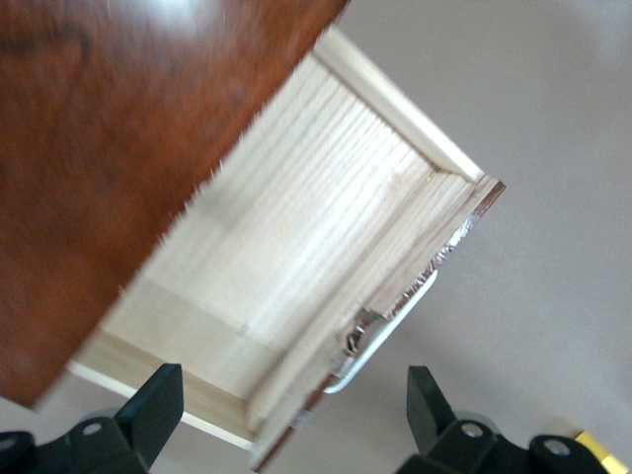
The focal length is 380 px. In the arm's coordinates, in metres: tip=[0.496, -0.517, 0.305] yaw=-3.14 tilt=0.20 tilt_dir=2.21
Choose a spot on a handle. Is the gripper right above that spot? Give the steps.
Handle: pixel (384, 331)
Spot straight below the gripper: (282, 257)
Offset right in the picture ~ 0.087 m
Offset up in the picture ~ -0.061 m
Picture right, in the arm's axes = (cos(yaw), sin(yaw)) = (cos(-3.14), sin(-3.14)) = (-1.000, -0.002)
Picture up, in the arm's axes = (-sin(yaw), cos(yaw)) = (0.002, -1.000)
Move = offset right * picture right + offset up * picture up = 0.087 * (-1.000, -0.002) + (-0.061) * (0.002, -1.000) = (-0.087, 0.061) m
Target = tip + move = (0.496, -0.517) + (-0.087, 0.061) = (0.409, -0.456) m
Distance to move = sqrt((-0.087)**2 + 0.061**2) = 0.106 m
Lined up (within 0.02 m)? 0.106 >= 0.02, so no
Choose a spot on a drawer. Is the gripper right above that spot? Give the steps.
Drawer: pixel (296, 256)
Spot straight below the gripper: (282, 257)
Offset right in the picture ~ 0.013 m
Offset up in the picture ~ 0.001 m
Picture right, in the arm's axes = (cos(yaw), sin(yaw)) = (cos(-3.14), sin(-3.14)) = (-1.000, -0.002)
Picture up, in the arm's axes = (-sin(yaw), cos(yaw)) = (0.002, -1.000)
Move = offset right * picture right + offset up * picture up = 0.013 * (-1.000, -0.002) + 0.001 * (0.002, -1.000) = (-0.013, -0.001) m
Target = tip + move = (0.496, -0.517) + (-0.013, -0.001) = (0.483, -0.518) m
Distance to move = sqrt((-0.013)**2 + (-0.001)**2) = 0.013 m
Lined up (within 0.02 m)? 0.013 < 0.02, so yes
